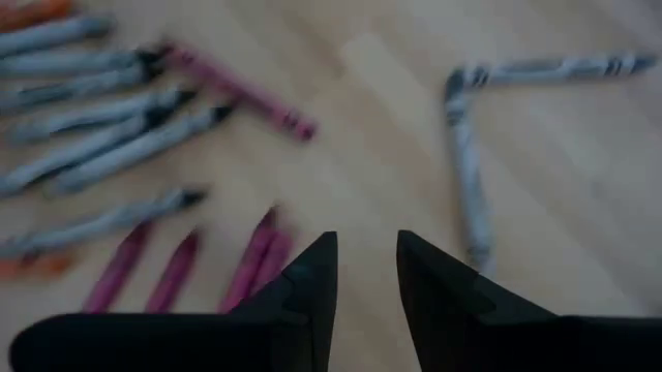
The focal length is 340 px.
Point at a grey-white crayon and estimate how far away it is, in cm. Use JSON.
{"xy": [163, 137], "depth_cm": 15.2}
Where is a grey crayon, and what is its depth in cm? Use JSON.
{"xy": [111, 113], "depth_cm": 15.5}
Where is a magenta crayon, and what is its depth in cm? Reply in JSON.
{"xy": [111, 282], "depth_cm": 14.2}
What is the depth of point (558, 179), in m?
0.15
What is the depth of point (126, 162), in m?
0.15
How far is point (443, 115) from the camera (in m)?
0.15
